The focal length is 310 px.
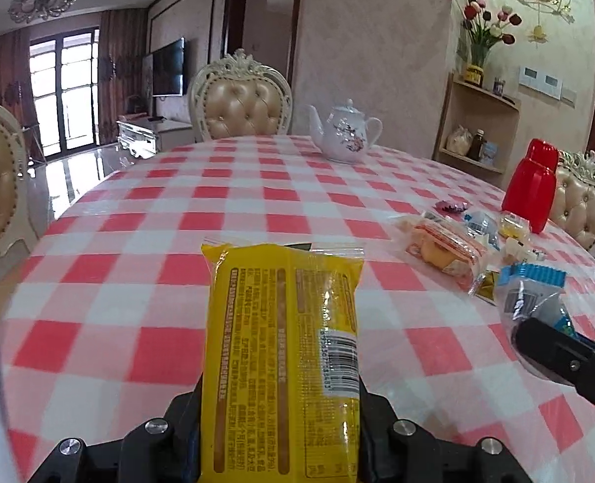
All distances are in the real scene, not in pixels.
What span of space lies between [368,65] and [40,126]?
482.6 centimetres

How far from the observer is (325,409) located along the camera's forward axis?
0.08 meters

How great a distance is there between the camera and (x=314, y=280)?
0.359ft

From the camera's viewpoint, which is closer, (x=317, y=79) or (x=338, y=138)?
(x=338, y=138)

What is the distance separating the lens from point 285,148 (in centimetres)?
83.0

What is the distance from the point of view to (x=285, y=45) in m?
2.10

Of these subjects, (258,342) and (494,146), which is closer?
(258,342)

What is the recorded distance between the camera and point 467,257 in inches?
12.66

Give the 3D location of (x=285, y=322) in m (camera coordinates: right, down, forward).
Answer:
(-0.004, 0.026, 0.096)

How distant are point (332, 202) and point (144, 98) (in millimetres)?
5062

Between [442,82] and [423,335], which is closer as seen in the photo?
[423,335]

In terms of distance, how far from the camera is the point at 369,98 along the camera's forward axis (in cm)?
154.7

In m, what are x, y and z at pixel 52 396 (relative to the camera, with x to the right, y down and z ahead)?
(-0.171, 0.100, 0.140)

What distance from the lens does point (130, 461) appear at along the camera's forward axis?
5.1 centimetres

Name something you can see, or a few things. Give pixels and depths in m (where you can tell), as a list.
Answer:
- checked table [145, 205]: 0.414 m
- yellow snack packet [284, 373]: 0.084 m
- white teapot [346, 133]: 0.735 m
- blue packet [530, 295]
- red thermos [530, 186]: 0.564 m

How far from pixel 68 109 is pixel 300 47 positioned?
4.09 m

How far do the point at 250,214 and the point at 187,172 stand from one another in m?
0.23

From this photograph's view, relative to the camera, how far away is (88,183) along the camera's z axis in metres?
2.68
